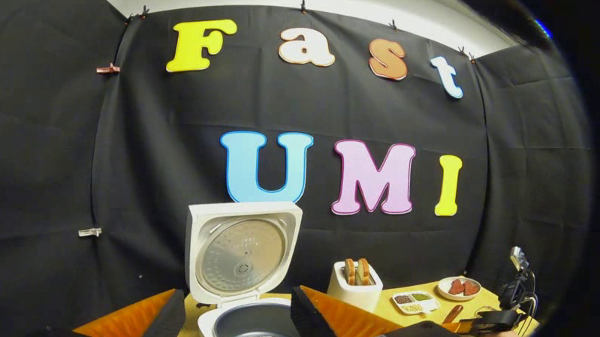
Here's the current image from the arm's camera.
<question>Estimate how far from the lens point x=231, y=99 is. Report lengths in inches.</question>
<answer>Approx. 33.3 inches</answer>
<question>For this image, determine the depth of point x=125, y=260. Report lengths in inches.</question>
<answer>Approx. 27.5 inches</answer>
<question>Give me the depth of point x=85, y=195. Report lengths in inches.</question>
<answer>Approx. 23.8 inches</answer>
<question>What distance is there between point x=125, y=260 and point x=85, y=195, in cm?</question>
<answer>Approx. 34.3 centimetres</answer>
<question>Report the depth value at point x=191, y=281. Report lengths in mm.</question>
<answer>Approx. 361 millimetres</answer>
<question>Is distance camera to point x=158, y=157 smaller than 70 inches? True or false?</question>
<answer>True</answer>
